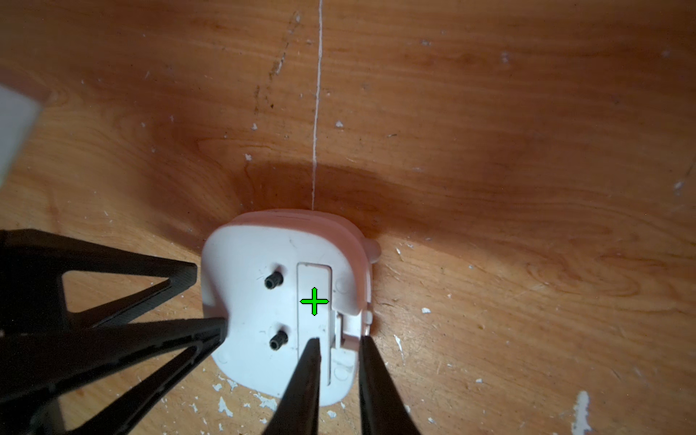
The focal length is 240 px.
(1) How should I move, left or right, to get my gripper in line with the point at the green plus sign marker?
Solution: Left
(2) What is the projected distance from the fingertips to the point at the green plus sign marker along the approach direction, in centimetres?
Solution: 2.6cm
